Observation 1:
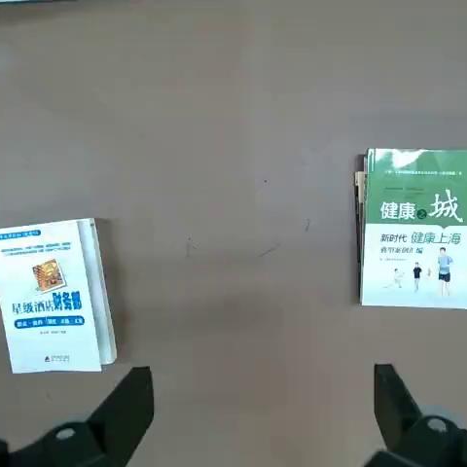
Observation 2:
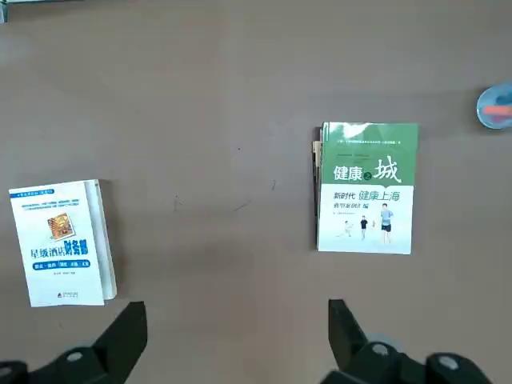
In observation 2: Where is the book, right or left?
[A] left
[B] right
A
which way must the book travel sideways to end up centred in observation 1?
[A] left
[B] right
B
